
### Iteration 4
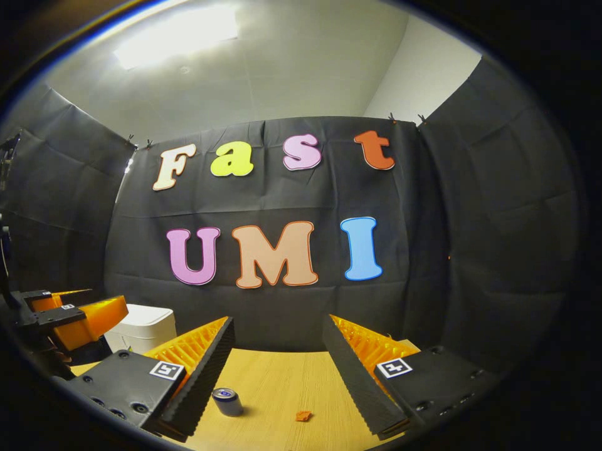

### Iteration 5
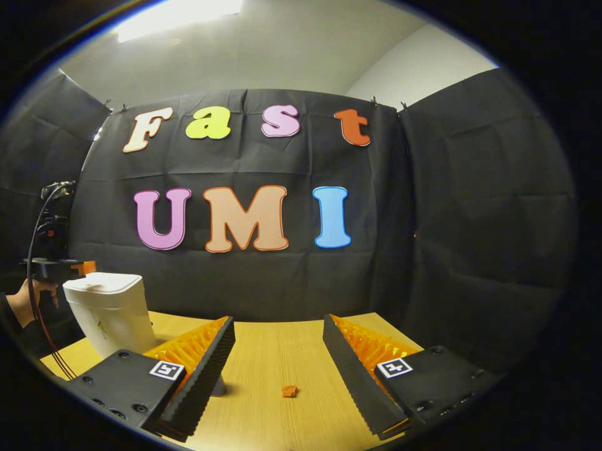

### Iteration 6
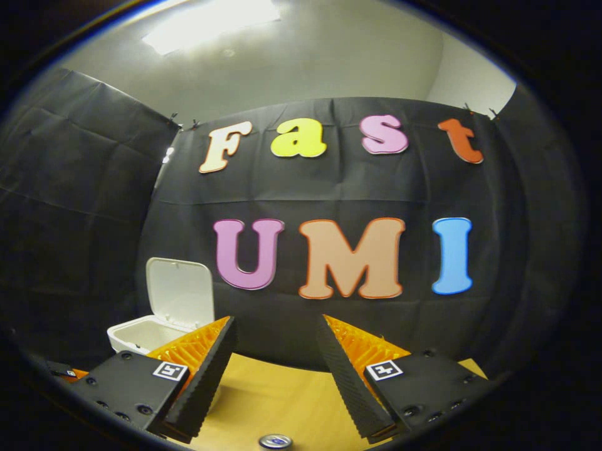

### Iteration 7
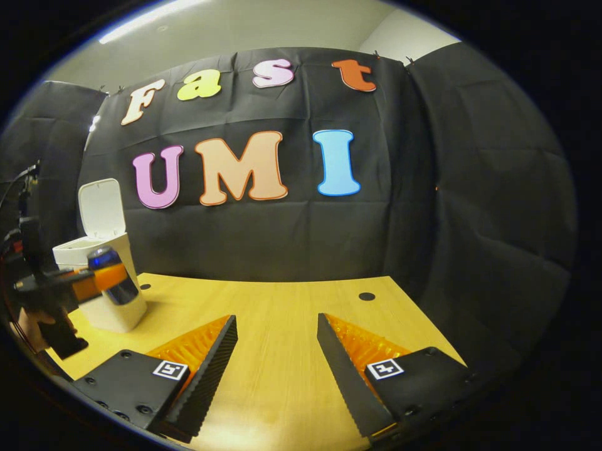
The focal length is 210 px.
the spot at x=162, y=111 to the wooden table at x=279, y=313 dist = 111.9 cm
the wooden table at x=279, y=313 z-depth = 54.7 cm
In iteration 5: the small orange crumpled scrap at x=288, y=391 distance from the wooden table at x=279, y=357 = 19.3 cm
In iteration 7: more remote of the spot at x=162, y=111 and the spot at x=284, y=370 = the spot at x=162, y=111
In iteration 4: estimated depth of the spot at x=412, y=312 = 74.8 cm
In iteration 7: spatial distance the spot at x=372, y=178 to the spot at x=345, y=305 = 53.4 cm
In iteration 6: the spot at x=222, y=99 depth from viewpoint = 135.9 cm
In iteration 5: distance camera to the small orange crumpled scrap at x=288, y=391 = 33.2 cm
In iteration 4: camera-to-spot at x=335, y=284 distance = 80.4 cm
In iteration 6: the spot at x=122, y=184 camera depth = 74.7 cm
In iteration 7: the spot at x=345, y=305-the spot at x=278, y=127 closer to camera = the spot at x=345, y=305
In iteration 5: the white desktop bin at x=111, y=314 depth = 25.4 cm
